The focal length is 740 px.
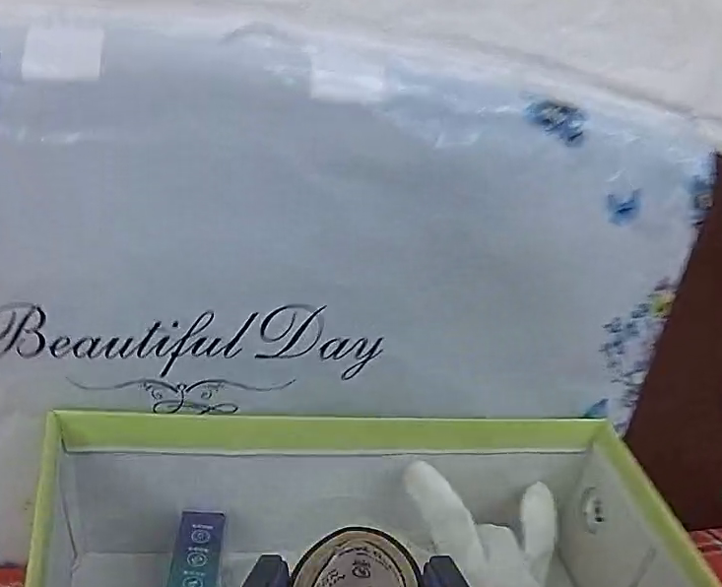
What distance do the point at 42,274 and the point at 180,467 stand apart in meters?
0.111

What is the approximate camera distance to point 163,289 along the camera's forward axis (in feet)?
0.948

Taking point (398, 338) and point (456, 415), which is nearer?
point (398, 338)

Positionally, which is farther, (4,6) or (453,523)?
(453,523)

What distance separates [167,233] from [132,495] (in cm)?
13.1

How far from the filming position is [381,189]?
296mm

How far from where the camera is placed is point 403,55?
0.292 metres

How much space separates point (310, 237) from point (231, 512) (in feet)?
0.467

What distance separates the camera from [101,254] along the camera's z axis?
0.276m

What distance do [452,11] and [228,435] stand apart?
0.691 ft

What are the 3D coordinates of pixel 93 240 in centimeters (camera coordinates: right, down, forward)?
(-10.4, -2.3, 27.3)

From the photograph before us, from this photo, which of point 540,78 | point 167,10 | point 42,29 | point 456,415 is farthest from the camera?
point 456,415

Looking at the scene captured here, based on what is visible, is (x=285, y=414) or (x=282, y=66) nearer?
(x=282, y=66)

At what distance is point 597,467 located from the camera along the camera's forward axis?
1.209 feet

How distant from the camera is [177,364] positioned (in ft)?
1.005

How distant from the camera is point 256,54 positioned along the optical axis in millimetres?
267

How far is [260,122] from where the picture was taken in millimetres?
272

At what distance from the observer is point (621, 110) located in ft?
1.070

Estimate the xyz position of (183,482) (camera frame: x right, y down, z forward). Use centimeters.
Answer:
(-8.3, 8.7, 32.7)

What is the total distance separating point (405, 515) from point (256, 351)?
123 mm

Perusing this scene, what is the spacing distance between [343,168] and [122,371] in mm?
126

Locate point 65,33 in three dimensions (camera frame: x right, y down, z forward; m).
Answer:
(-0.108, -0.099, 0.246)

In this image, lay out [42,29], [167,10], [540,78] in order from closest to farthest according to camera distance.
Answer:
[42,29] < [167,10] < [540,78]
